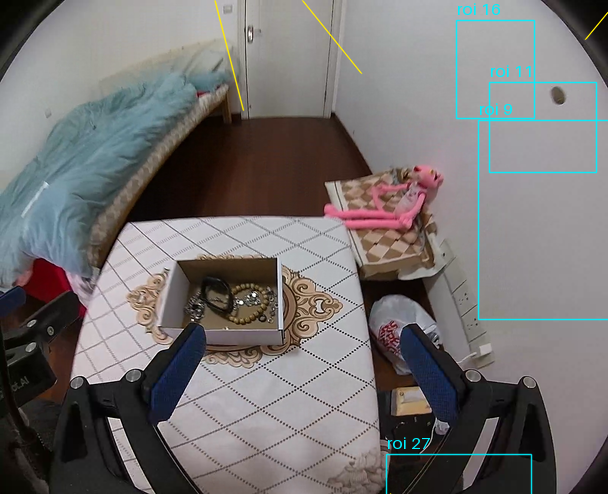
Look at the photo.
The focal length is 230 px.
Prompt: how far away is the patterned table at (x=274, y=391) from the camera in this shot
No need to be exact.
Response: 30 centimeters

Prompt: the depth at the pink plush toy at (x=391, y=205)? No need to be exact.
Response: 91 centimeters

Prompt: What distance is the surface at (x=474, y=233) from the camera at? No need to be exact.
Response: 55 centimeters

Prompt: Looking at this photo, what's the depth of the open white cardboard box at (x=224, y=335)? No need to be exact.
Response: 30 centimeters

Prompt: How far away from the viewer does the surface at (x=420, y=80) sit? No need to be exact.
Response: 66 centimeters

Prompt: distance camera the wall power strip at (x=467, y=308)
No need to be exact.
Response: 58 centimeters

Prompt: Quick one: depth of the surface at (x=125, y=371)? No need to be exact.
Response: 28 centimeters

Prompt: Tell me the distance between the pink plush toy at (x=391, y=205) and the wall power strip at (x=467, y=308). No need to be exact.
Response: 52 centimeters

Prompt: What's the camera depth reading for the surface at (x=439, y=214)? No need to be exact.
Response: 73 centimeters

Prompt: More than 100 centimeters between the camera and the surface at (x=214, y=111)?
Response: Yes

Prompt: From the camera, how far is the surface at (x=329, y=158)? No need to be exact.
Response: 158 centimeters

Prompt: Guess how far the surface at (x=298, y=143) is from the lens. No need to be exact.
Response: 172 centimeters

